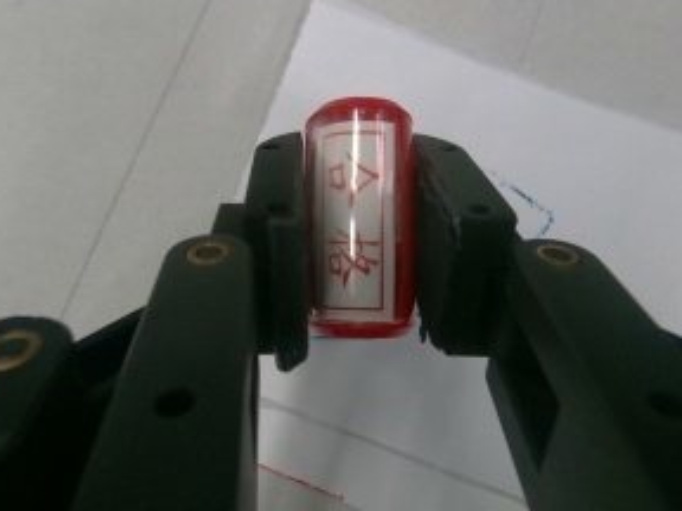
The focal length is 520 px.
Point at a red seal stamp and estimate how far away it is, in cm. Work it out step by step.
Location: (358, 225)
Endpoints: (358, 98), (358, 337)
Size in pixels = 337 - 98 = 239 px
Actual size ≈ 4.8 cm
Distance from the camera = focal length * actual size / size in pixels = 520 * 4.8 / 239 = 10.4 cm
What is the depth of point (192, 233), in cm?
14.2
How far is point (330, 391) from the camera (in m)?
0.132
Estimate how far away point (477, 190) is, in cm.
9.0
